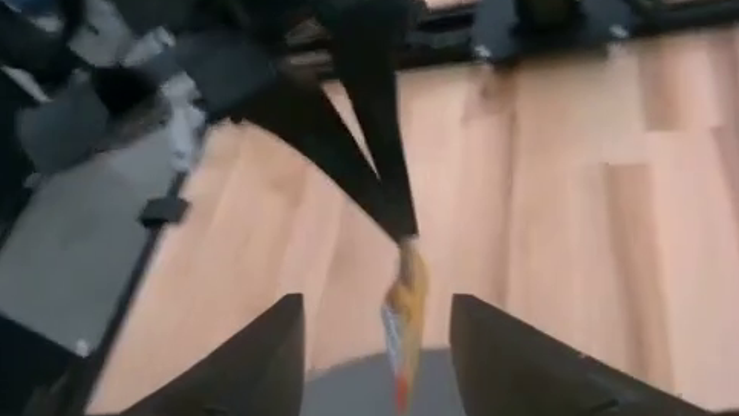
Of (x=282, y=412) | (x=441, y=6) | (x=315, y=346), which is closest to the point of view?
(x=282, y=412)

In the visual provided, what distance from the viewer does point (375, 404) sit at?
32.5 centimetres

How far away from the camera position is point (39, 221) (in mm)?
1995

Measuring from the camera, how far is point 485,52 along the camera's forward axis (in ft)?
1.501

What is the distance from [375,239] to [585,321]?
0.164m

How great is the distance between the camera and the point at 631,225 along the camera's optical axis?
347 mm

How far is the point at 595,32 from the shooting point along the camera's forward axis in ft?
1.415

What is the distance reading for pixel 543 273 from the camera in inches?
13.65

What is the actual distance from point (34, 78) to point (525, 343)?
73.3cm

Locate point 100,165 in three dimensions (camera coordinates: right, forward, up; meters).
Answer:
(-1.165, 2.071, 0.183)

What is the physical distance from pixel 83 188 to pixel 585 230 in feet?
7.075

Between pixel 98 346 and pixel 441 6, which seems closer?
pixel 98 346

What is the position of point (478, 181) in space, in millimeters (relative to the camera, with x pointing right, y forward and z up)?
(87, 408, 21)

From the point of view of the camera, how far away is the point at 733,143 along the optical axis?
0.360 meters

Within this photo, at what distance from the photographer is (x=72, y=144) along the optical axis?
13.9 centimetres

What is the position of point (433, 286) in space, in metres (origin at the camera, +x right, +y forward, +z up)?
(0.047, 0.365, -0.058)

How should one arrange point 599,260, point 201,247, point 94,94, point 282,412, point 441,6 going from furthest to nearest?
point 441,6 > point 201,247 > point 599,260 > point 94,94 > point 282,412

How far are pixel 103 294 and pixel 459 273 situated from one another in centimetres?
160.8

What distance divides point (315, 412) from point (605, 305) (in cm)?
20.3

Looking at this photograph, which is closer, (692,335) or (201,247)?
(692,335)

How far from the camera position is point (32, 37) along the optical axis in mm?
581

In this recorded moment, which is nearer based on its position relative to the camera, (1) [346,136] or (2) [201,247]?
(1) [346,136]

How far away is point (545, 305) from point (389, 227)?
0.202 metres
